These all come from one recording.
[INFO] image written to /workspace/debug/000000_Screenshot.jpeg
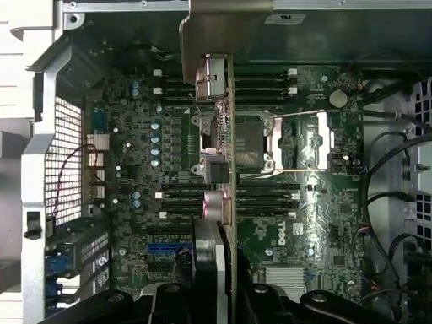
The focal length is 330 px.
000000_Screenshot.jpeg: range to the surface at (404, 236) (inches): 14
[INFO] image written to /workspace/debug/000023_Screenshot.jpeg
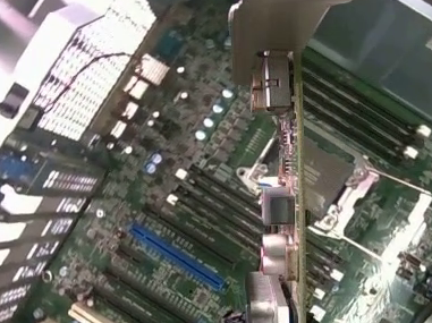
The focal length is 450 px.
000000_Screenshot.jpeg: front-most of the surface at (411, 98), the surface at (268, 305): surface at (268, 305)
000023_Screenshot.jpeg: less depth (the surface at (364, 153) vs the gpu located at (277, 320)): gpu located at (277, 320)
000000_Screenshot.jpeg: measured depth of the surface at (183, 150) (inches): 15
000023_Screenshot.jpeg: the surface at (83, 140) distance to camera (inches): 14
